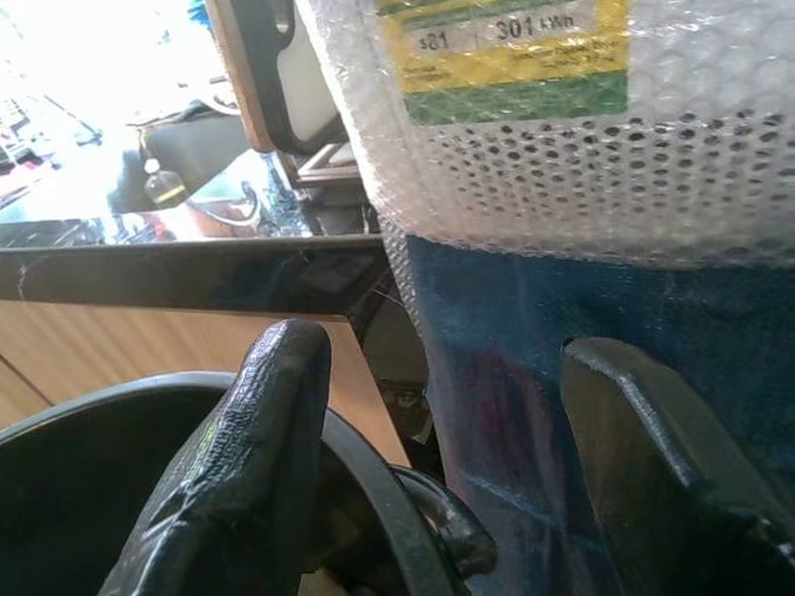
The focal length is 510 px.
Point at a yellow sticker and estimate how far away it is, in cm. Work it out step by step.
Pixel: (487, 61)
Endpoints: (394, 62), (626, 62)
Size in pixels = 626 - 394 = 232 px
Physical size ~ 8.0 cm
Distance = focal length * physical size / size in pixels = 510 * 8.0 / 232 = 17.6 cm
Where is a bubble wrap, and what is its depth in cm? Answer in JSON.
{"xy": [680, 176], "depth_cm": 17.2}
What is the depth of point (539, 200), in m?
0.20
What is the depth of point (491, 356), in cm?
29.5
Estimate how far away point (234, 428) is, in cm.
6.5
